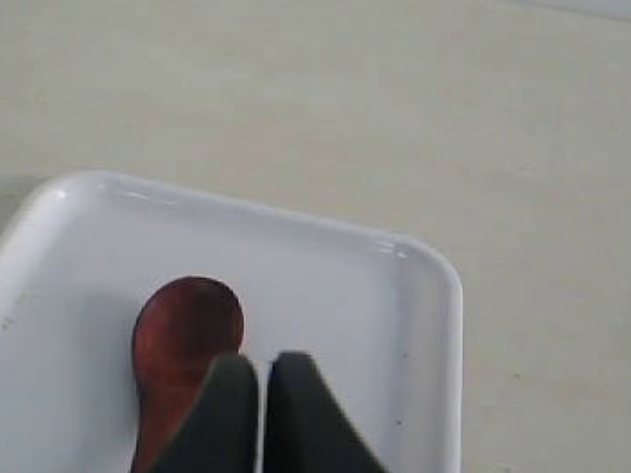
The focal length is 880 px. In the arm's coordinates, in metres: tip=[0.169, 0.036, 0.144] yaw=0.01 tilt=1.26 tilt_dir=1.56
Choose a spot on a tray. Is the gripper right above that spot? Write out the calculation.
Tray: pixel (61, 380)
Going straight down, the gripper lands: below the image
Error right in the image ≈ -0.067 m
Error up in the image ≈ 0.147 m
Image right, in the arm's axes = (cos(yaw), sin(yaw)) = (cos(0.01), sin(0.01)) = (1.000, 0.010)
Image up, in the arm's axes = (-sin(yaw), cos(yaw)) = (-0.010, 1.000)
Move = error right × image right + error up × image up = -0.067 × (1.000, 0.010) + 0.147 × (-0.010, 1.000) = (-0.068, 0.146) m
New position = tip + move = (0.169, 0.036) + (-0.068, 0.146) = (0.101, 0.182) m
Distance to move = √((-0.068)² + 0.146²) = 0.161 m
Lined up (within 0.02 m)? 0.161 ≥ 0.02, so no
